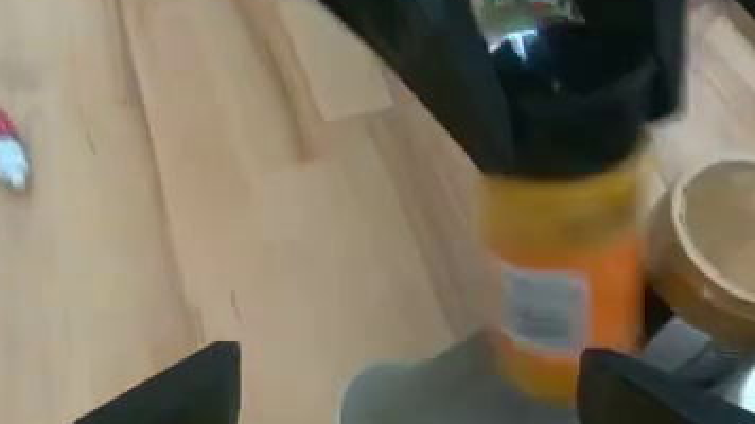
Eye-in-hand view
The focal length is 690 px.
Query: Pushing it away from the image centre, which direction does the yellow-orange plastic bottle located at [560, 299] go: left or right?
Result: right
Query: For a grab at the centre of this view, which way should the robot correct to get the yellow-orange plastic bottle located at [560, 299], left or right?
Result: right
